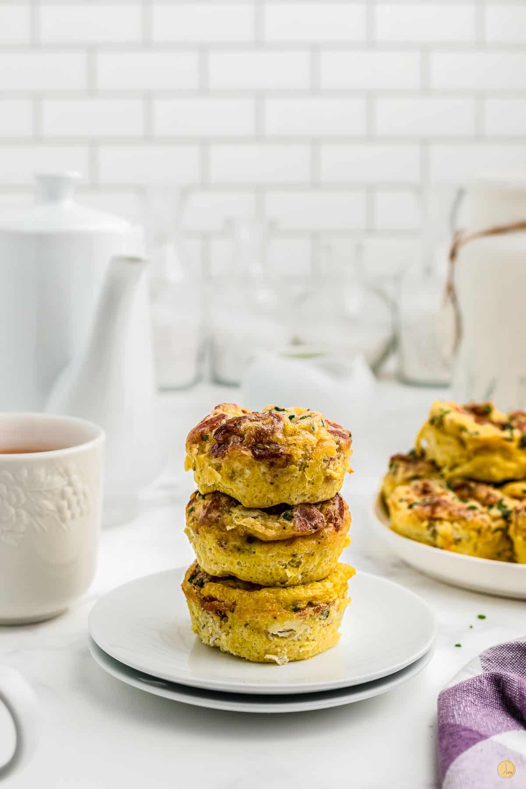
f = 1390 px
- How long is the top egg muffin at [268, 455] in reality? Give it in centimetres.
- Approximately 7.3 cm
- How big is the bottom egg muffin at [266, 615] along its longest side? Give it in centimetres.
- Approximately 6.8 cm
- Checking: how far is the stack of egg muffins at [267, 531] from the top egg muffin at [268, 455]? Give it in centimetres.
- Approximately 3.3 cm
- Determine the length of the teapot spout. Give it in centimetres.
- Approximately 14.1 cm
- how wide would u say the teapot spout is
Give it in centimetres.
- Approximately 5.8 cm
